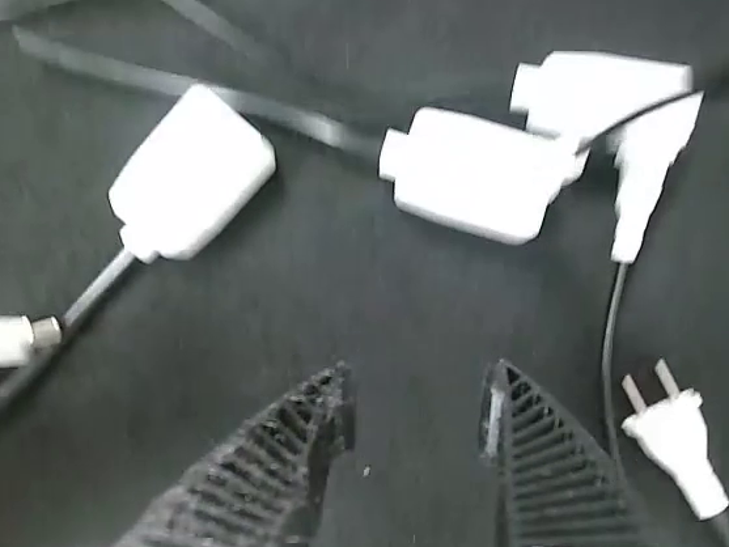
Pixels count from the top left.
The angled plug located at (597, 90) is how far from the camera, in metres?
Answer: That's 0.185 metres.
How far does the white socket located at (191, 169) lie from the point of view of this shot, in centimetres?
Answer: 19.0 centimetres or so.
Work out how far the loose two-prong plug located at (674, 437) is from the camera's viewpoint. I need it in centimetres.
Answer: I'd say 19.9 centimetres.
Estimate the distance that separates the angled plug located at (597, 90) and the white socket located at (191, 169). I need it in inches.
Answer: Looks like 5.1 inches.
